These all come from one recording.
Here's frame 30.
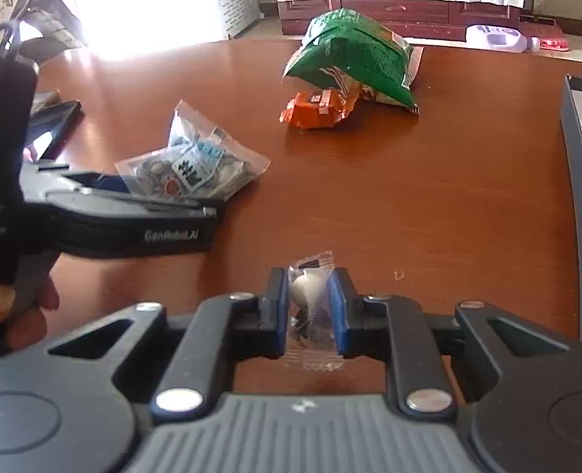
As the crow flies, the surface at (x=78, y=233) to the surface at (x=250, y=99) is 310 millimetres.
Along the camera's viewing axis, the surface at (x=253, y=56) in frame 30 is 535 millimetres out.
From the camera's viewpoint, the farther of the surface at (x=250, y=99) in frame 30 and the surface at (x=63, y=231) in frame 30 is the surface at (x=250, y=99) in frame 30.
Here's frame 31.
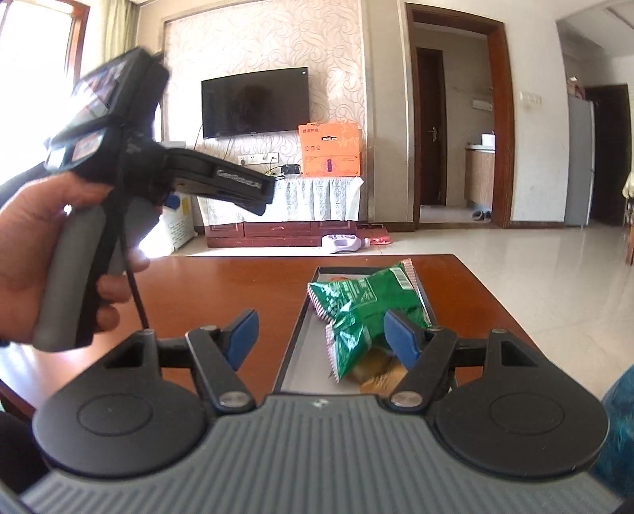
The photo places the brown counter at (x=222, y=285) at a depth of 556 millimetres.
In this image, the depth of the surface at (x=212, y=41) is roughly 2158 millimetres.
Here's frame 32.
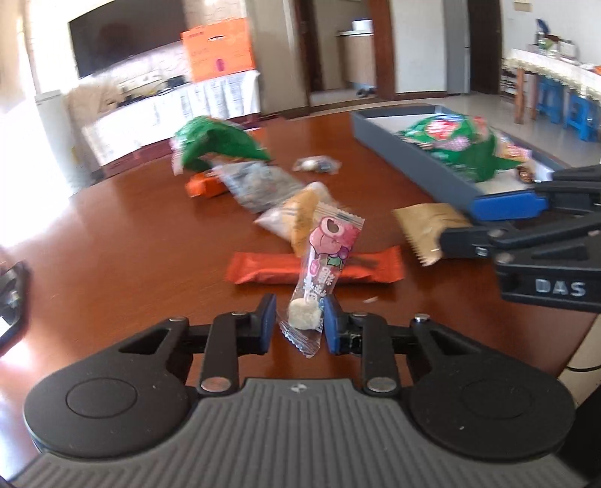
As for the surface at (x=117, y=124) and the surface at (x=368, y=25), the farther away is the surface at (x=368, y=25).
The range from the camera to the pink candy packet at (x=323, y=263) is 155 millimetres.
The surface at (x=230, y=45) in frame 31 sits 2178 millimetres from the camera.
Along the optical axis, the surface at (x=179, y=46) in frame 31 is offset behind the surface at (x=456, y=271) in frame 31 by 1596 millimetres.
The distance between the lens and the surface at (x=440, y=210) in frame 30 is 275 millimetres.
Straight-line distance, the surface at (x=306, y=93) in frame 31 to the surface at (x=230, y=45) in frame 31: 927 millimetres.
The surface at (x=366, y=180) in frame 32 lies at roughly 315 millimetres from the camera.
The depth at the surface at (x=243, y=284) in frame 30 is 255 millimetres.
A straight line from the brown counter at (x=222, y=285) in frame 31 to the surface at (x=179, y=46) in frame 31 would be 2859 millimetres long.
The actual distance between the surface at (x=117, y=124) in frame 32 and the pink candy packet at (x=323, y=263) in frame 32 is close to 2007 millimetres.
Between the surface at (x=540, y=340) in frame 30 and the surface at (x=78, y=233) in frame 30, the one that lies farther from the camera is the surface at (x=78, y=233) in frame 30.
